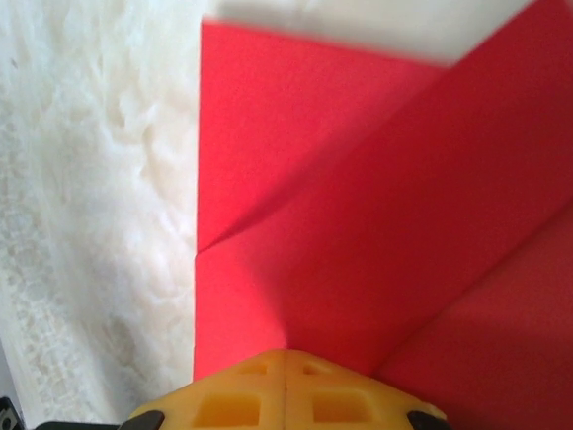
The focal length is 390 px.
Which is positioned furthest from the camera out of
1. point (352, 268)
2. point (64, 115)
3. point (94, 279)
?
point (94, 279)

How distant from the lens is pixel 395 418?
6.0 cm

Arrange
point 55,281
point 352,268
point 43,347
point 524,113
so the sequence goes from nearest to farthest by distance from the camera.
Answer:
point 524,113 < point 352,268 < point 55,281 < point 43,347

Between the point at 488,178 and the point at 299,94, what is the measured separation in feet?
0.119

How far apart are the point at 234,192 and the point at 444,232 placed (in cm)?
4.9

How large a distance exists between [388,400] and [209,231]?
6.0 centimetres

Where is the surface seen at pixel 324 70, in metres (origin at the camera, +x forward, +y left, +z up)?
(0.068, -0.007, 0.025)

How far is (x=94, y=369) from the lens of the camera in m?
0.223

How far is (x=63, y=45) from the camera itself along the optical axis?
0.478ft

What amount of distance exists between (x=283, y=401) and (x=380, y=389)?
1.8 cm

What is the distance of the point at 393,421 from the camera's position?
0.196 feet

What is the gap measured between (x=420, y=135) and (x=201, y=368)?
0.101 m

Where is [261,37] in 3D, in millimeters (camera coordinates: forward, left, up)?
(76, 5, 35)

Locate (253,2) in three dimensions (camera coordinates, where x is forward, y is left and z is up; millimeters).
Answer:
(76, 6, 41)

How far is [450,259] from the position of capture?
2.43 inches

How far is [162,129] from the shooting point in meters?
0.110

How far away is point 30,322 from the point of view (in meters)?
0.342

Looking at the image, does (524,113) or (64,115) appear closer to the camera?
(524,113)

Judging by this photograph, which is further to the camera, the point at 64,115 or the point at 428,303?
the point at 64,115

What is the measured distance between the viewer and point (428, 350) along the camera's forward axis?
68mm

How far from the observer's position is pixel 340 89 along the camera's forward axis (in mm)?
67

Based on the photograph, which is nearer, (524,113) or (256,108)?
(524,113)

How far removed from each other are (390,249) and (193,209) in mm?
60
